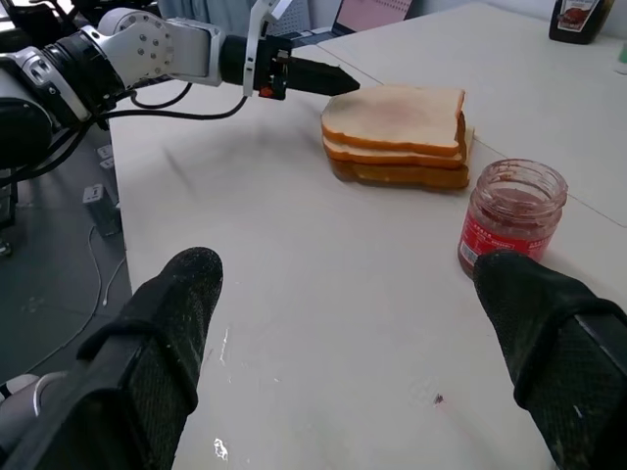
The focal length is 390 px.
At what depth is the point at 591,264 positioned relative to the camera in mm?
293

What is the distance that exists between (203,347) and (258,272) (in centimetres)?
23.1

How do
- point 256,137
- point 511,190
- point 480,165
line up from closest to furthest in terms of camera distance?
point 511,190
point 480,165
point 256,137

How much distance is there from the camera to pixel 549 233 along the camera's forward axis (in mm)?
261

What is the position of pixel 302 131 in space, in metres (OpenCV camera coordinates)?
(-0.006, -0.131, 0.478)

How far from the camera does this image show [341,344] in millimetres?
262

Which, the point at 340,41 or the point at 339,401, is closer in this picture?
the point at 339,401

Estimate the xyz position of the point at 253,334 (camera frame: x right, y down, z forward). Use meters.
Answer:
(-0.039, 0.070, 0.276)

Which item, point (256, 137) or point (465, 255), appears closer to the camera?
point (465, 255)

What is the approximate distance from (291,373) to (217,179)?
245 mm

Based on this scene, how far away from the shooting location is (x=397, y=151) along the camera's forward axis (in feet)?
1.214

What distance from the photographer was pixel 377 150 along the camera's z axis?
1.234 ft

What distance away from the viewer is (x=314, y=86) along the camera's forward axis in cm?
41.8

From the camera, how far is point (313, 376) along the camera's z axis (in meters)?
0.248

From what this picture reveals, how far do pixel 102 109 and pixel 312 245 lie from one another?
24.4 centimetres

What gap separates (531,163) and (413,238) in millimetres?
108

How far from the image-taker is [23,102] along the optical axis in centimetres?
30.7

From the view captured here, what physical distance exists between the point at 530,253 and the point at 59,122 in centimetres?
40.3

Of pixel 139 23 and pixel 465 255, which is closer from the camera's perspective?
pixel 465 255

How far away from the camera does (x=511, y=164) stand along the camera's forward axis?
26.2 centimetres

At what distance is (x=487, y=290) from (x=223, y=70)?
39.1cm

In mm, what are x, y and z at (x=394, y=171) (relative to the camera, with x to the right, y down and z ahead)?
(86, -64, 378)

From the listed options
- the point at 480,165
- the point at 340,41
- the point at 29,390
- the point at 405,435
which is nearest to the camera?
the point at 405,435
